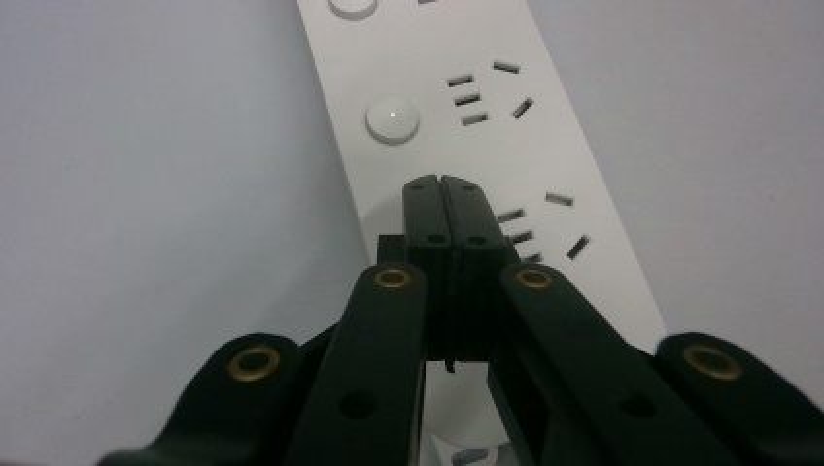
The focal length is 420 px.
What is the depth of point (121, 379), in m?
0.128
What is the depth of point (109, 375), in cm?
12.8
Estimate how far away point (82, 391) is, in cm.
12.7
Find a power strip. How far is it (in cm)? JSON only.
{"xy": [447, 101], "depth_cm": 12.3}
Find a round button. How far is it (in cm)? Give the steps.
Location: (393, 117)
Edges: (370, 128), (416, 112)
Apparent size = sqrt((416 - 370)^2 + (128 - 112)^2) = 49 px
Real size ≈ 1.4 cm
Distance from the camera = focal length * real size / apparent size = 420 * 1.4 / 49 = 12.0 cm
